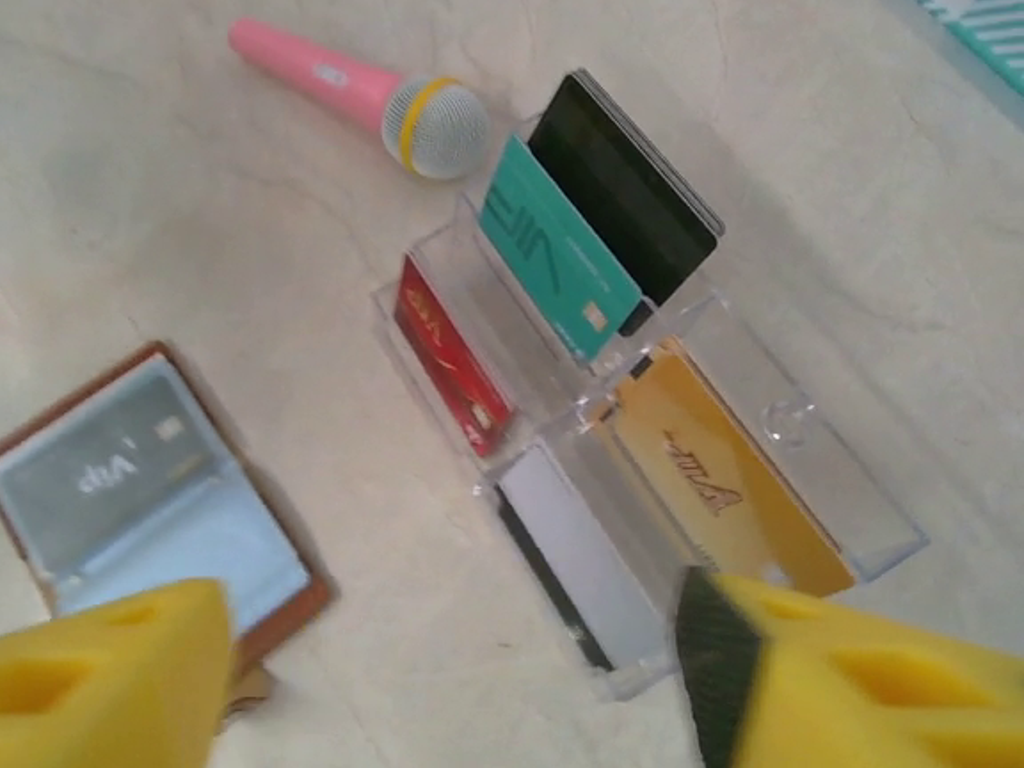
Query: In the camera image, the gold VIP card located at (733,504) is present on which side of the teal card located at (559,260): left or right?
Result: right
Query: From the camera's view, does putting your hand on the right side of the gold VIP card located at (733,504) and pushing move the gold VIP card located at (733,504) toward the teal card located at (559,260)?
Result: yes
